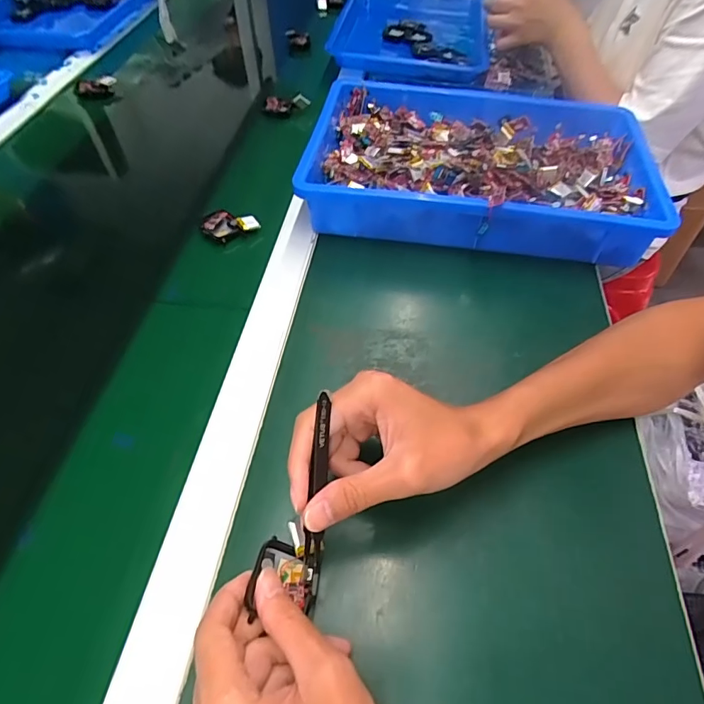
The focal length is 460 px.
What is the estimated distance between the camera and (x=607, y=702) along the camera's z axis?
244 millimetres

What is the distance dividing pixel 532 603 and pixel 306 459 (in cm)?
17.2

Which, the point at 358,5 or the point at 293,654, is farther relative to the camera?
the point at 358,5

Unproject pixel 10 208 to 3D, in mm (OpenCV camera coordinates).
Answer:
(-783, -327, 1141)

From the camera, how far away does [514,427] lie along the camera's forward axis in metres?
0.294

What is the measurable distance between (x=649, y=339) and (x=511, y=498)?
16.3 cm

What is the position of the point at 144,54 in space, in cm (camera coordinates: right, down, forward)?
(-47.5, -68.3, 114.7)

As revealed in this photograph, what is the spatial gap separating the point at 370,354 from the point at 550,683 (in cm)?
26.6

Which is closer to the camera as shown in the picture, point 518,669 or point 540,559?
point 518,669

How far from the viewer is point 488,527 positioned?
31.0 centimetres

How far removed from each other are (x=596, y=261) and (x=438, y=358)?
0.209 m

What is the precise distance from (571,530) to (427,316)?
218 mm

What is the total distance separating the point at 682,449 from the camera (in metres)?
0.620

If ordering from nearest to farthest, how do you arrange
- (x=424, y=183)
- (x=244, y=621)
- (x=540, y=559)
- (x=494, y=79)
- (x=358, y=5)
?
(x=244, y=621) → (x=540, y=559) → (x=424, y=183) → (x=494, y=79) → (x=358, y=5)

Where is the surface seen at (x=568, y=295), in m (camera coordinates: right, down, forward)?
(0.215, -0.054, 0.451)

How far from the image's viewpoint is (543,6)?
2.226ft

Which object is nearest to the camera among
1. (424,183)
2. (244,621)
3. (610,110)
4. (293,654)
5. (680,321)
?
(293,654)

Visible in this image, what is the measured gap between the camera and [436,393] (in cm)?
38.5

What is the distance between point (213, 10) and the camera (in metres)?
1.083

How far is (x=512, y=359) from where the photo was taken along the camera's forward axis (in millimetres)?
404

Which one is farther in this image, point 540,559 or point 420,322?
point 420,322

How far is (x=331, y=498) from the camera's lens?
261 millimetres

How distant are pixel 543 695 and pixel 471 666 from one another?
0.042 meters
